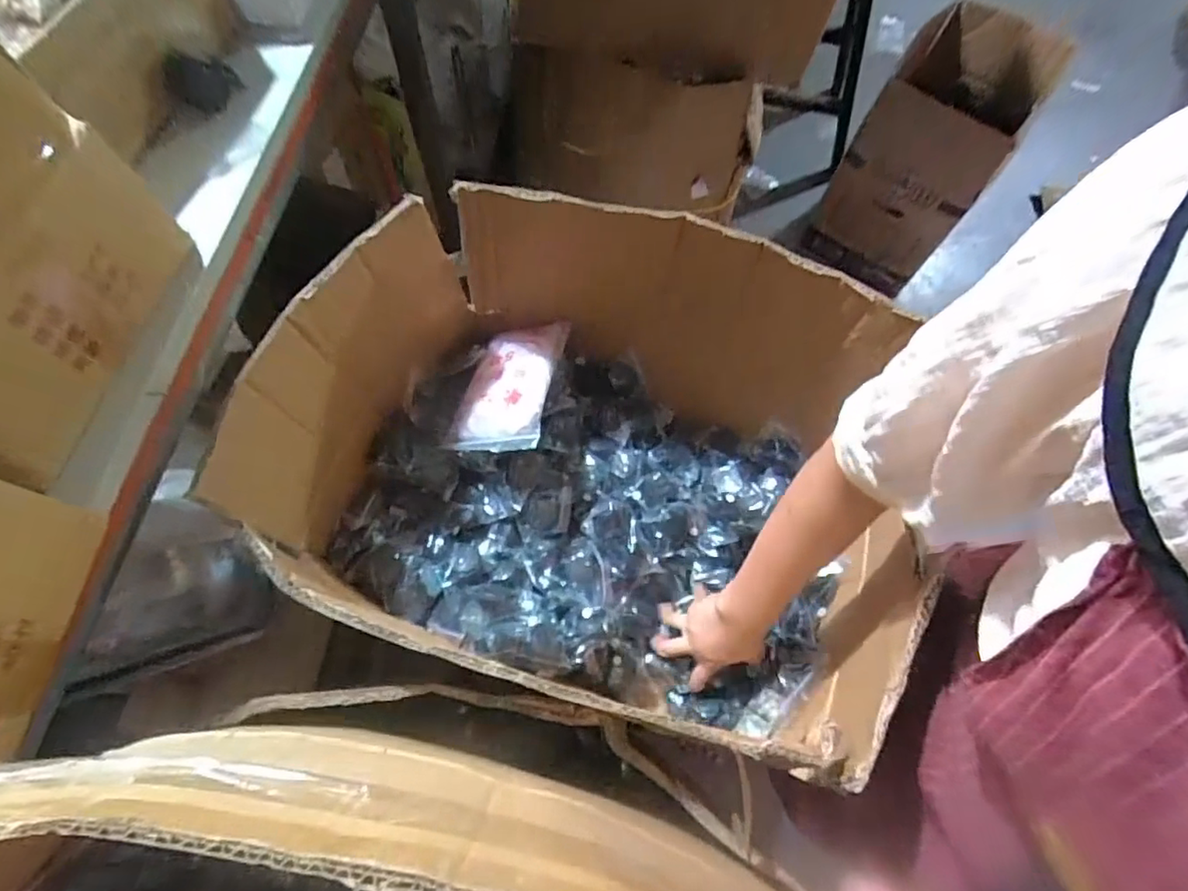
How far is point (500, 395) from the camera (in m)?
0.696
